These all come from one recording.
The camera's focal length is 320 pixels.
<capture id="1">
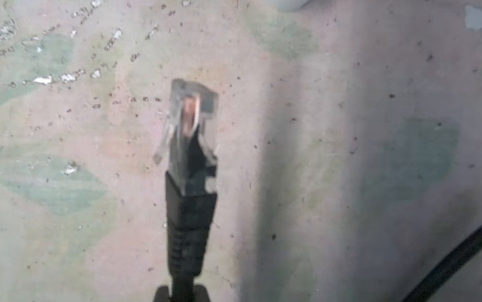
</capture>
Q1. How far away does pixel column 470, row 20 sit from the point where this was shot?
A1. 165 mm

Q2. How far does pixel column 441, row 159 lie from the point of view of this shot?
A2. 172 mm

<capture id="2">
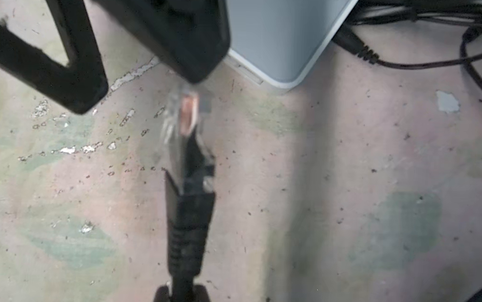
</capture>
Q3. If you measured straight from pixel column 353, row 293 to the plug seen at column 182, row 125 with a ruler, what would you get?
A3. 150 mm

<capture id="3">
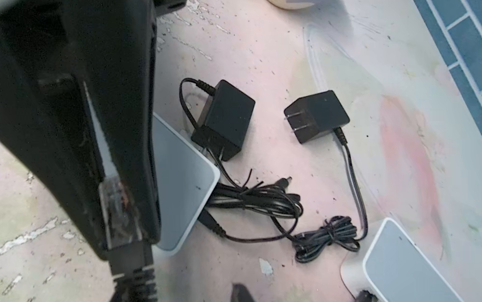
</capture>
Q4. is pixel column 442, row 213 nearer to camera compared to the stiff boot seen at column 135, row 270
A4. no

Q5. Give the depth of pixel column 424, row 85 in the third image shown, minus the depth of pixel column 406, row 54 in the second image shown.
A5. 331 mm

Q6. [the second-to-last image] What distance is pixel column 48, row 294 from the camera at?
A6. 166 mm

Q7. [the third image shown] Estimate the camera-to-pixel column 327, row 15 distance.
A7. 453 mm

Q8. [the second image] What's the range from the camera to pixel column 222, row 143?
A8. 174 mm

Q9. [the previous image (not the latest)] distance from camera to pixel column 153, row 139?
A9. 171 mm

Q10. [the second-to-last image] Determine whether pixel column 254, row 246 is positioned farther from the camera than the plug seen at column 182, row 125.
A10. yes

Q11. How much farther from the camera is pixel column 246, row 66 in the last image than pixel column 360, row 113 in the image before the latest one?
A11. 143 mm

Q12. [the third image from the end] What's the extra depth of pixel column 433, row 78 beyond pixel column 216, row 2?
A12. 23 mm

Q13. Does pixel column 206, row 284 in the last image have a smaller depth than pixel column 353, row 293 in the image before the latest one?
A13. no

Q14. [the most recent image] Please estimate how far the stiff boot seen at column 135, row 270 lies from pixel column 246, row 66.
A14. 255 mm

